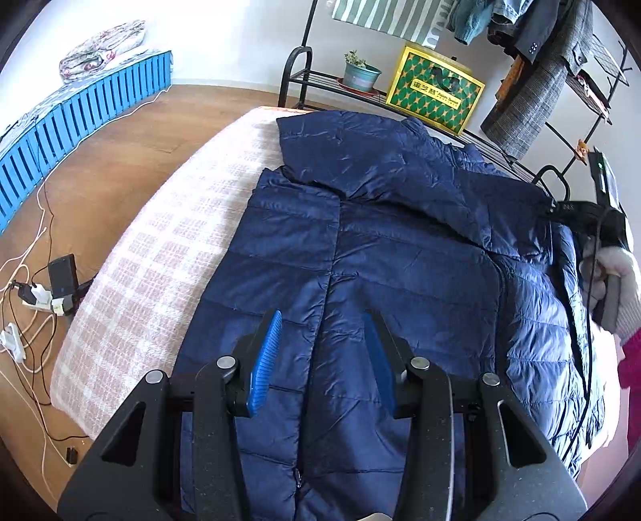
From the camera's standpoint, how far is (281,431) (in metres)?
0.141

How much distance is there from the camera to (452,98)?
720 millimetres

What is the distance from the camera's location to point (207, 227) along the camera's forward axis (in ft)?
0.861

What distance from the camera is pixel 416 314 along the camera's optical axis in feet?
0.693

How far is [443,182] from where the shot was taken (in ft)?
1.119

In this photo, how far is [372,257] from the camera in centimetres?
24.0

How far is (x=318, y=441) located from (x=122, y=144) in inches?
51.25

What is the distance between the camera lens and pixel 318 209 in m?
0.270

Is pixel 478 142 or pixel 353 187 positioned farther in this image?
pixel 478 142

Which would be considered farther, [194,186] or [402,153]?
[402,153]

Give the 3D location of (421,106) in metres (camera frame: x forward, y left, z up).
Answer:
(0.796, -0.398, 0.584)

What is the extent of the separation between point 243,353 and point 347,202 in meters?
0.232

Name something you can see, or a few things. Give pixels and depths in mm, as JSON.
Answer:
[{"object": "checked bed", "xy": [160, 249], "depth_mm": 238}]

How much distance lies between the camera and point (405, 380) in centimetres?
6.9

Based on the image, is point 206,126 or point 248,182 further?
point 206,126

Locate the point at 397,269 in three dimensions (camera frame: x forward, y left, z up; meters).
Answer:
(0.236, -0.075, -0.015)

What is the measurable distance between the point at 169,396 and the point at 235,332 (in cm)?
12.7

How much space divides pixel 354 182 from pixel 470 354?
23.8 centimetres
